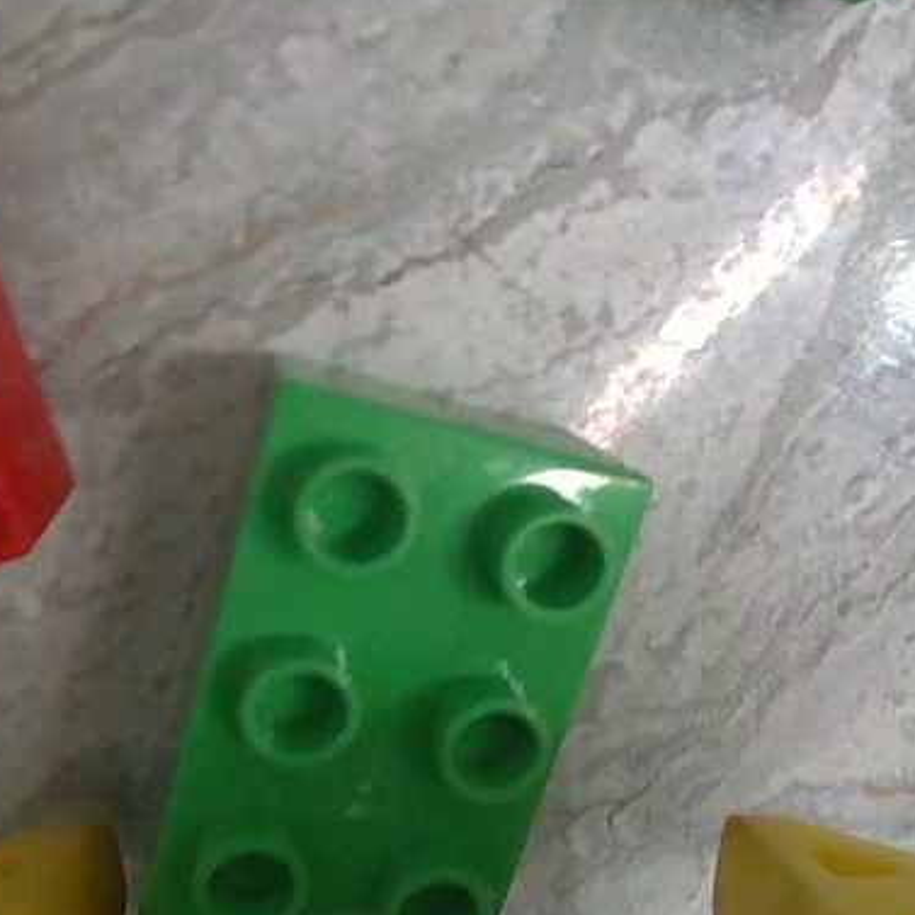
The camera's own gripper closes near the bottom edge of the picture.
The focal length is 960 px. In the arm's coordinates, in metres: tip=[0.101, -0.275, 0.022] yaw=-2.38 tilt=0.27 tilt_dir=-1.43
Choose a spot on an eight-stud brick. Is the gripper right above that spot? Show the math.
Eight-stud brick: pixel (379, 760)
Going straight down, the gripper lands at: (416, 874)
Offset right in the image ≈ -0.004 m
Offset up in the image ≈ 0.018 m
Image right, in the arm's axes = (cos(yaw), sin(yaw)) = (cos(-2.38), sin(-2.38)) = (-0.724, -0.690)
Image up, in the arm's axes = (-sin(yaw), cos(yaw)) = (0.690, -0.724)
Move = offset right × image right + offset up × image up = -0.004 × (-0.724, -0.690) + 0.018 × (0.690, -0.724) = (0.015, -0.010) m
Target = tip + move = (0.101, -0.275) + (0.015, -0.010) = (0.116, -0.285) m
Distance to move = √(0.015² + (-0.010)²) = 0.018 m
Lined up (within 0.02 m)? 0.018 < 0.02, so yes
